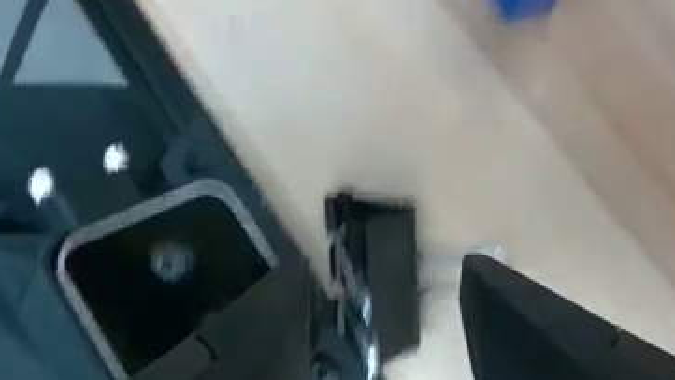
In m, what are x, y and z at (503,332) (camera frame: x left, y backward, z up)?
(-0.024, -0.087, -0.020)

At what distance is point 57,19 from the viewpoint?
143.6 centimetres

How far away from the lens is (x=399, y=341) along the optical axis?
13.2cm

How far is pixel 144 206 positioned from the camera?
0.13m

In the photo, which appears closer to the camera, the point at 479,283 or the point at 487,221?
the point at 479,283

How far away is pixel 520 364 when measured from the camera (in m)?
0.08

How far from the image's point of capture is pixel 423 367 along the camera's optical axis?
13.7 centimetres

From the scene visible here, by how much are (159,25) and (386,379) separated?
0.10 m

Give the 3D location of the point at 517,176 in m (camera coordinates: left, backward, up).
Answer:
(-0.033, -0.111, 0.002)

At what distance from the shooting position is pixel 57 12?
143.1 cm

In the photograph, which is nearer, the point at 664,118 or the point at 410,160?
the point at 664,118

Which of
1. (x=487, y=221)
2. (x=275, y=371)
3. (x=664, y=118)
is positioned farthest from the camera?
(x=487, y=221)

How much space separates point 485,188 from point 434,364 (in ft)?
0.14

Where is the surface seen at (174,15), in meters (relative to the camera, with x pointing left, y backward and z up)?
(0.040, -0.150, 0.043)

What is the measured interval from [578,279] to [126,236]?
3.43 inches

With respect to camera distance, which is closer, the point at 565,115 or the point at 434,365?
the point at 565,115

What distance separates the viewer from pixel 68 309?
0.364 ft

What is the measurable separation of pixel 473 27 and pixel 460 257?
0.04 meters

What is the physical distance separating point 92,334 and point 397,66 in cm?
7.5

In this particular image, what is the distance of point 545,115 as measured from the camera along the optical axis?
0.10m

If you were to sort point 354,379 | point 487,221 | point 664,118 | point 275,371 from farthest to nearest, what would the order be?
point 354,379 > point 487,221 > point 664,118 > point 275,371

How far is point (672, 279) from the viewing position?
0.330 ft

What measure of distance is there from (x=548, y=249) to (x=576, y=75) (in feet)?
0.10
